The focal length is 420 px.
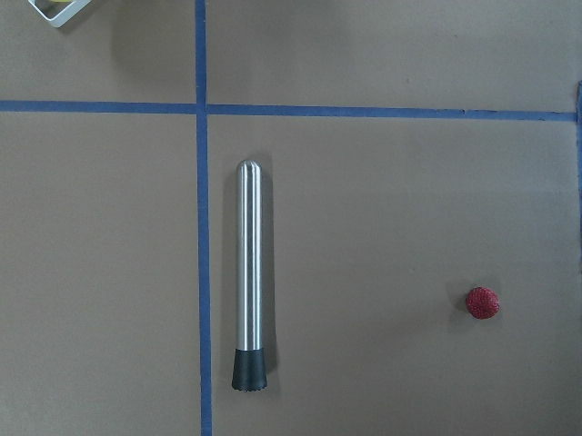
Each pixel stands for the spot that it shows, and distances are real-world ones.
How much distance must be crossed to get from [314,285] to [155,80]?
24.6 cm

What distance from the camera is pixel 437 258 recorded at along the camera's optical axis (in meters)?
0.429

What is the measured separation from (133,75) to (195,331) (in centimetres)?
24.5

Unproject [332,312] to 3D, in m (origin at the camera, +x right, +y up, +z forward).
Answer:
(0.040, -0.090, 0.414)

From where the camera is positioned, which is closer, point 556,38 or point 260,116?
point 260,116

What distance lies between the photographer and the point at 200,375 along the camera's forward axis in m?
0.395

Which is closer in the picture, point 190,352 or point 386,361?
point 190,352

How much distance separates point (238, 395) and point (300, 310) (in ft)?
0.324

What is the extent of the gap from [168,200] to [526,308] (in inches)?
14.97

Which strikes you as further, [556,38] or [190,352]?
[556,38]

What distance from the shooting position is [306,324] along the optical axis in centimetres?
41.0

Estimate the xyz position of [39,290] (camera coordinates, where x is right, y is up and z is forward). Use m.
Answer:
(-0.225, -0.062, 0.377)

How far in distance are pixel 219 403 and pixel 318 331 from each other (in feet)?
0.375

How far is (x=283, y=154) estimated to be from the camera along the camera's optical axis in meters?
0.410

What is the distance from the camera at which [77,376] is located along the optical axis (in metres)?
0.380

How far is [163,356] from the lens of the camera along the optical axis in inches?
15.37

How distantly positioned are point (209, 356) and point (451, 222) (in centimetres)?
27.3

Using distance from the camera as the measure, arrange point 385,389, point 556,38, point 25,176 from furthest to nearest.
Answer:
1. point 556,38
2. point 385,389
3. point 25,176

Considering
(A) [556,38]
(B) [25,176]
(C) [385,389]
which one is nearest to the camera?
(B) [25,176]

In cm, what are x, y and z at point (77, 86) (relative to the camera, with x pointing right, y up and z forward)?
(-19.5, 12.2, 38.4)

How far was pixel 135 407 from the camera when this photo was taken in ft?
1.266

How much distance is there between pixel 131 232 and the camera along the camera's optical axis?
389mm

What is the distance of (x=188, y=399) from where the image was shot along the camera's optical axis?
1.289ft
